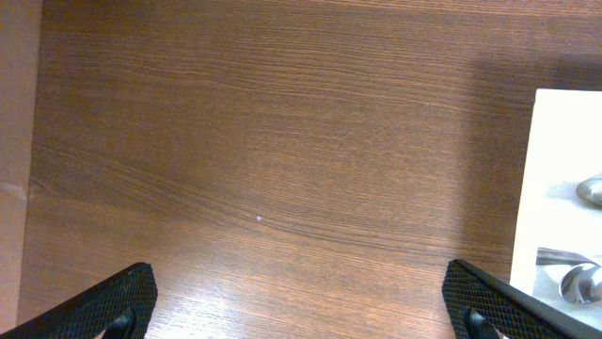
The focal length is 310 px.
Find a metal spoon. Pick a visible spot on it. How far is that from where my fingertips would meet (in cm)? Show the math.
Where the fingertips would meet: pixel (299, 278), depth ≈ 9.5 cm
Metal spoon: pixel (579, 288), depth ≈ 30.1 cm
Ahead = object depth - fingertip depth = 30.1 - 9.5 = 20.6 cm
Right of the fingertips ≈ 27.7 cm
Down from the fingertips ≈ 8.4 cm
Distance = √(ahead² + right² + down²) = √(20.6² + 27.7² + 8.4²) = 35.5 cm
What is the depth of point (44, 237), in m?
0.428
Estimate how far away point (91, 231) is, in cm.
41.3
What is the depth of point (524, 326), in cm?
6.3
